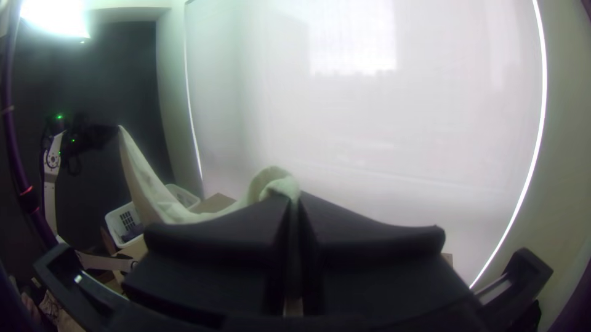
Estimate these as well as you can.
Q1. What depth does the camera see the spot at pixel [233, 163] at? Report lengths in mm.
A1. 1210

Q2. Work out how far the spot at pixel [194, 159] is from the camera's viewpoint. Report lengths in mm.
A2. 1461

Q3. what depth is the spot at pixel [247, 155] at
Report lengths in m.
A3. 1.125

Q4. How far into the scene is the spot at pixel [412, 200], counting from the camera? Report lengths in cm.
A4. 73.0

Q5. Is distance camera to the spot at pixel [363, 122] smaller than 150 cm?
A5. Yes

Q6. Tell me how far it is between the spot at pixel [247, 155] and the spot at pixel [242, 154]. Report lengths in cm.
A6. 3.7

